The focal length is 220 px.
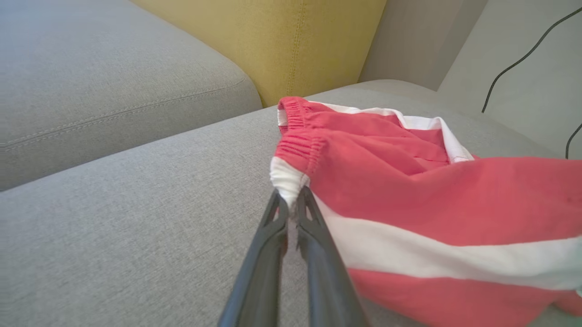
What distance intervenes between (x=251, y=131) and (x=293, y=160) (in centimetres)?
17.9

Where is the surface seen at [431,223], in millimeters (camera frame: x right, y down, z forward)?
(80, 29, 124)

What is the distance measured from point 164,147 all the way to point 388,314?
24.3 cm

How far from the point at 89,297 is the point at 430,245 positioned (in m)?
0.183

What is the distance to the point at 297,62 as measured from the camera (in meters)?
0.462

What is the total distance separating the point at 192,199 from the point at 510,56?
880 millimetres

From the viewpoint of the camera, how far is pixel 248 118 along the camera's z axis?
29.8 cm

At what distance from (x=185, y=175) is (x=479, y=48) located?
2.857 ft

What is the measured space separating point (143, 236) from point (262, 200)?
8.5cm

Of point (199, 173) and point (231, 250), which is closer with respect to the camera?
point (231, 250)

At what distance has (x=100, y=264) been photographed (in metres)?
0.129

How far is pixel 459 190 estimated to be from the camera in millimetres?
138

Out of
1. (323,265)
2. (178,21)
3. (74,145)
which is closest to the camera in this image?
(323,265)

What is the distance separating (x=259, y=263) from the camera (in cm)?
6.6

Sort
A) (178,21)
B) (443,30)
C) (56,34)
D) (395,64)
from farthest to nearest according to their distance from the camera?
(178,21) > (395,64) > (443,30) > (56,34)

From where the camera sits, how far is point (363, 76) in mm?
662

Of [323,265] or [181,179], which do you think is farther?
[181,179]

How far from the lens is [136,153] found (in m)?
0.223

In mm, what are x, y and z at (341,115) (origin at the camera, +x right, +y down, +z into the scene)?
(48, -56, 215)

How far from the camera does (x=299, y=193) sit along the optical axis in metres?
0.097

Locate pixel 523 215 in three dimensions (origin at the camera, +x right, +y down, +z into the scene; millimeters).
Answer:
(136, 25, 124)

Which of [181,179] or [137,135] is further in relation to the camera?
[137,135]

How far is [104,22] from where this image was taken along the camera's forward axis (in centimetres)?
50.2
